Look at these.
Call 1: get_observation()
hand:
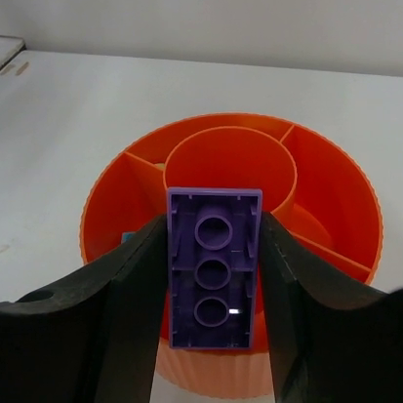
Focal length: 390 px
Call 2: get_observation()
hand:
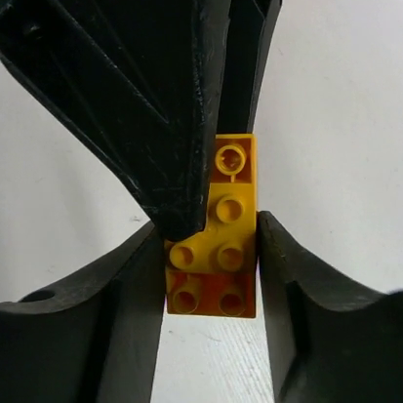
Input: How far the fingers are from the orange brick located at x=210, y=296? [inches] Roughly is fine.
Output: 1 inch
